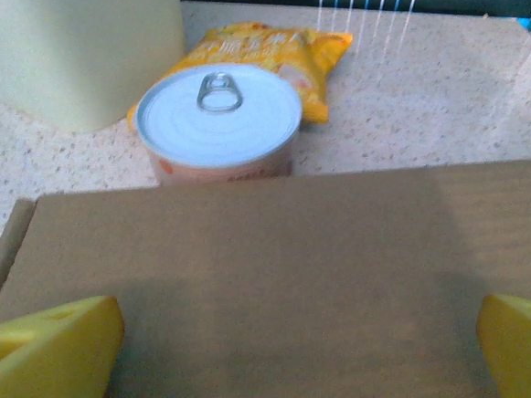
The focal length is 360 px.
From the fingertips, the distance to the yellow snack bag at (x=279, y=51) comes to 19.8 centimeters.
